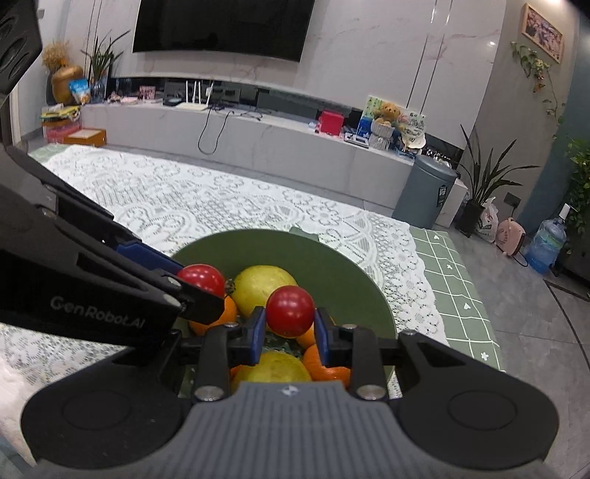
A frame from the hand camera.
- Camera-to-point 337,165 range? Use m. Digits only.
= 1.52
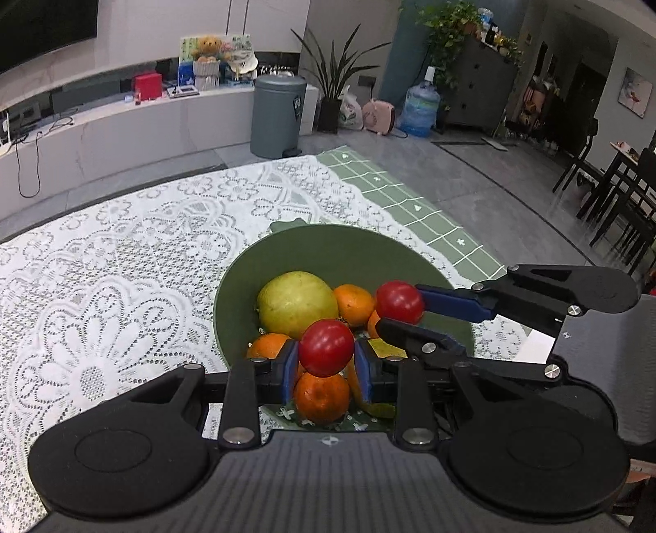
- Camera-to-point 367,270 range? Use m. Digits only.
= 0.30
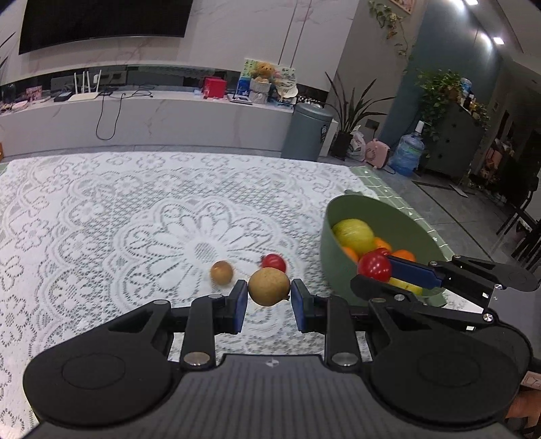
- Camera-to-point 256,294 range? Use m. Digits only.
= 0.15
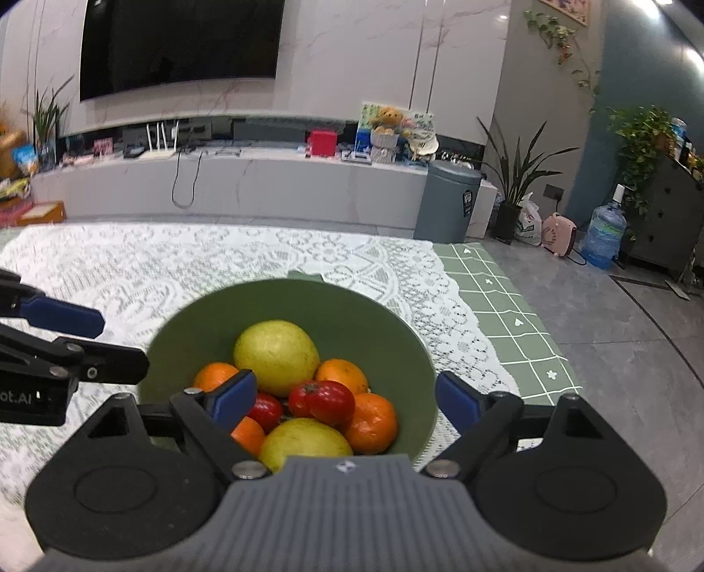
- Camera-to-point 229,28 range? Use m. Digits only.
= 1.14
